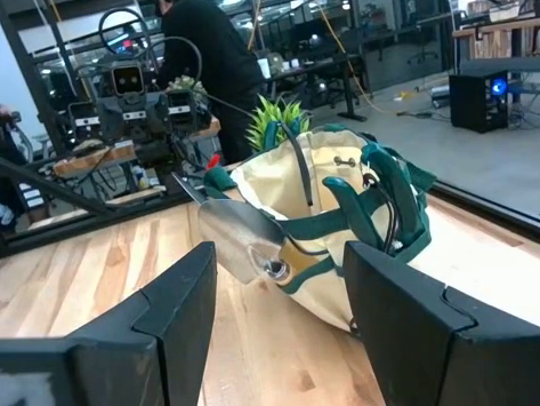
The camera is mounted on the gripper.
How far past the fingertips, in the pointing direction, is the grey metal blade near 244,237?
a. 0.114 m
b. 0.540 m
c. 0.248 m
a

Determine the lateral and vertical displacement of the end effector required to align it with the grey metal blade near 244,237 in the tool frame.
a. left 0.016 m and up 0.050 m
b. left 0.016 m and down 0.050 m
b

